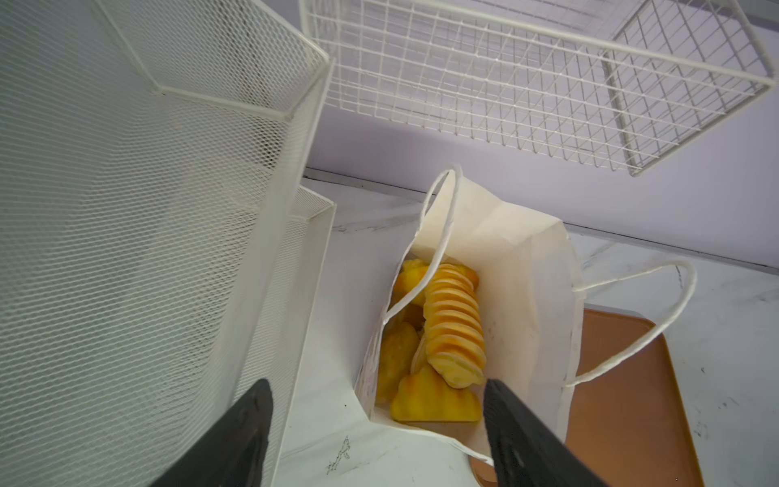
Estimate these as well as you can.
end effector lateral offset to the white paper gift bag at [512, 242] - right: 0.150m
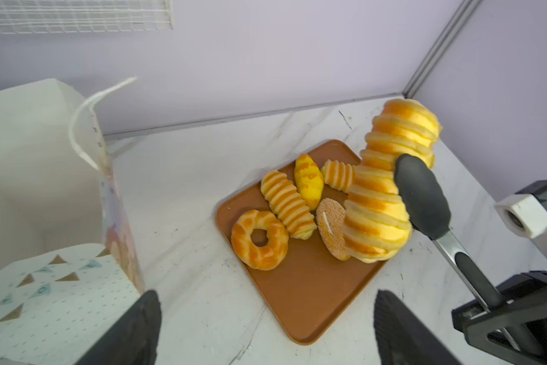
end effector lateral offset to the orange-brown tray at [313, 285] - right: 0.079m
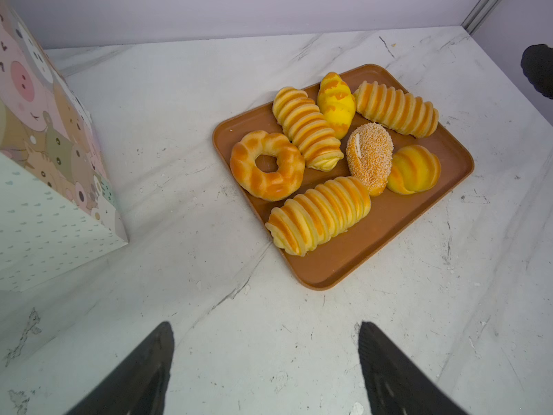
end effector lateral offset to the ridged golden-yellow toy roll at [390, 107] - right: 0.205m
